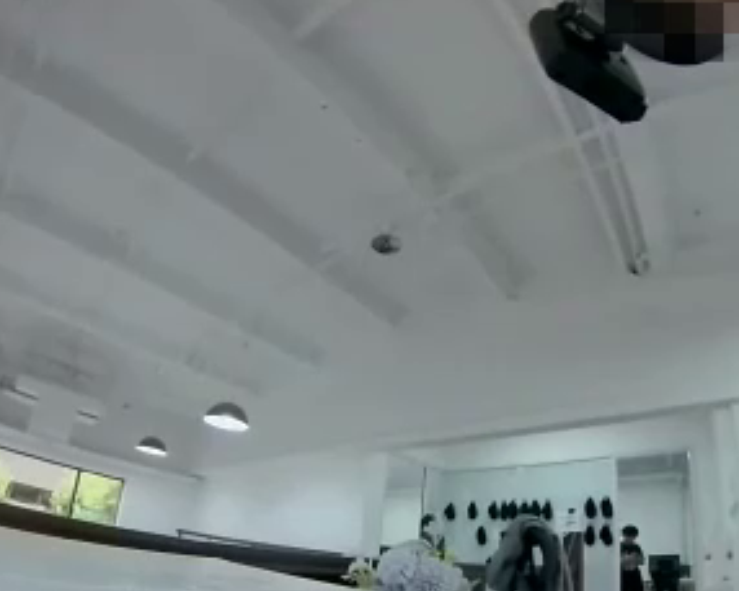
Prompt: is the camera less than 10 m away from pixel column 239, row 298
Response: yes

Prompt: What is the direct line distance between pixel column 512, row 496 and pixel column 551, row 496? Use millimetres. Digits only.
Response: 554

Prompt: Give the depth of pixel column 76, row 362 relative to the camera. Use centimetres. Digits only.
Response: 526.6

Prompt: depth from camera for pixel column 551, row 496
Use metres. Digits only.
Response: 4.163

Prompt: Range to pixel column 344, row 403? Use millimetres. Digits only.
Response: 4650

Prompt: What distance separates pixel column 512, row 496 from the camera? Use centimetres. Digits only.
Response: 450.0

